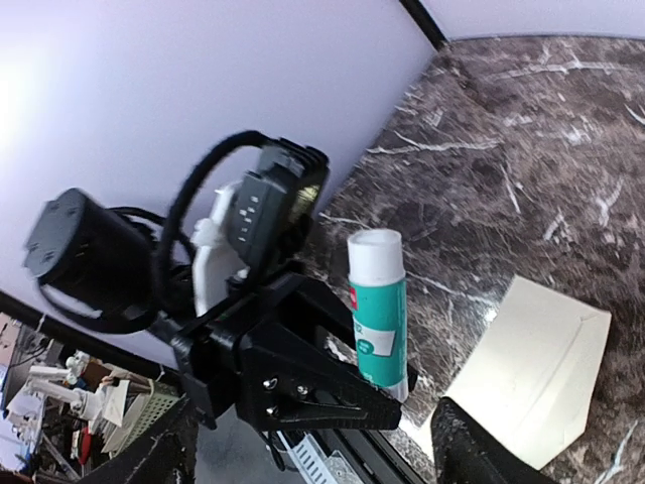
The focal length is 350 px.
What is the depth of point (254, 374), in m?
0.149
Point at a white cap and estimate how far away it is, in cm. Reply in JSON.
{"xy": [375, 249], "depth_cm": 12.6}
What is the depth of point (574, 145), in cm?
35.2
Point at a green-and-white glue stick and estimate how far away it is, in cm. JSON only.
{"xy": [377, 272], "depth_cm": 12.7}
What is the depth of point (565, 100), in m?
0.386
